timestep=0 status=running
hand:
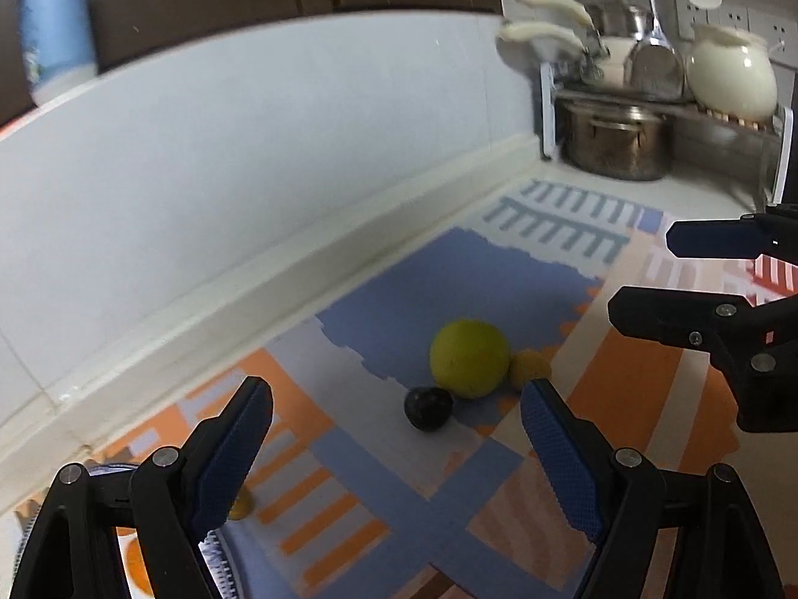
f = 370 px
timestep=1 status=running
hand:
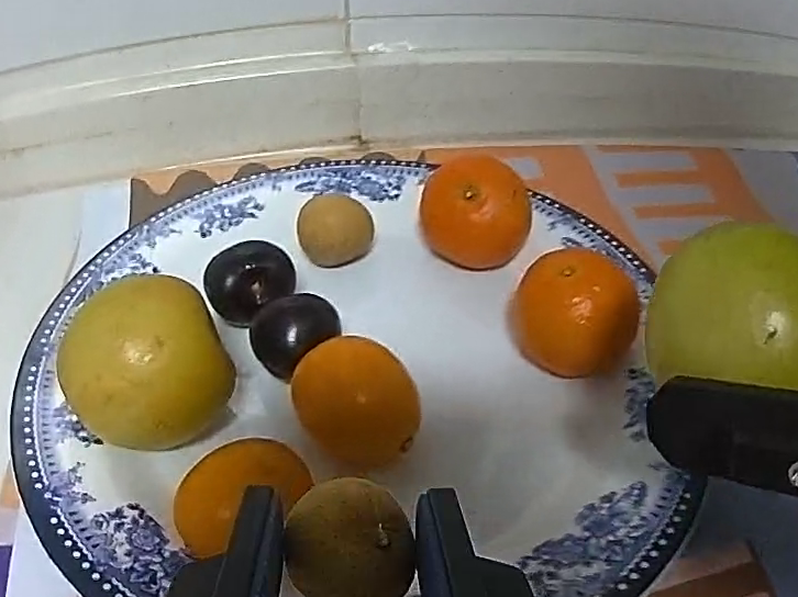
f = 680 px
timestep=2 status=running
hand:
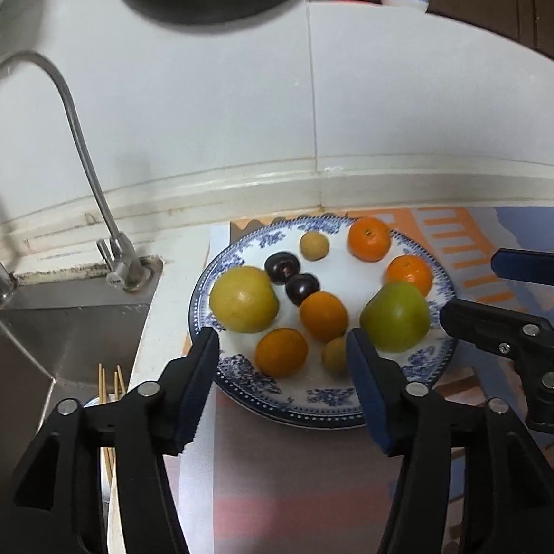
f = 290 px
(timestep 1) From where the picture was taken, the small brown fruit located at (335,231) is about 0.239 m away.
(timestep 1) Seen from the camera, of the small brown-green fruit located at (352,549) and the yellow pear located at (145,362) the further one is the yellow pear.
